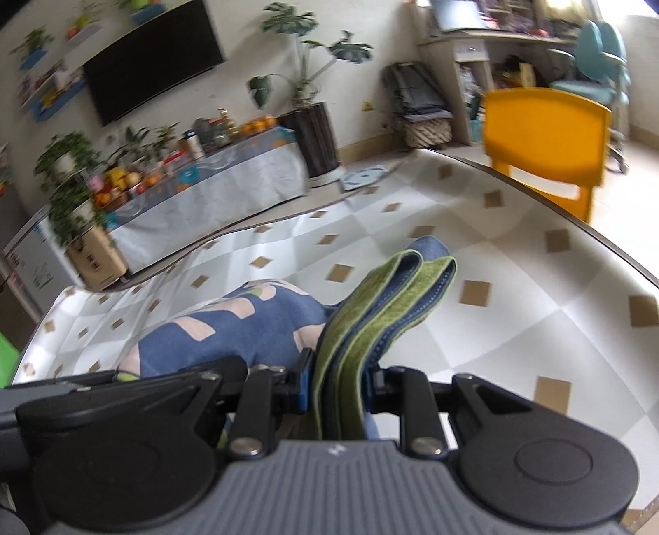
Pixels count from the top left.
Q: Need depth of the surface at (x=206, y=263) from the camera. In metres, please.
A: Maybe 0.79 m.
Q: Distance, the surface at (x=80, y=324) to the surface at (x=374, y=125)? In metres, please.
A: I'd say 1.97 m.
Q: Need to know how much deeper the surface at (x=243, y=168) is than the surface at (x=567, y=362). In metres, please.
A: It's 1.25 m farther away.
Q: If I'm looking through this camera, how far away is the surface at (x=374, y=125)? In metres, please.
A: Depth: 1.85 m.
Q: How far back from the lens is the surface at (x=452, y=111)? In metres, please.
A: It's roughly 1.61 m from the lens.
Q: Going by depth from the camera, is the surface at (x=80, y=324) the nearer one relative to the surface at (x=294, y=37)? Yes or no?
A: Yes.
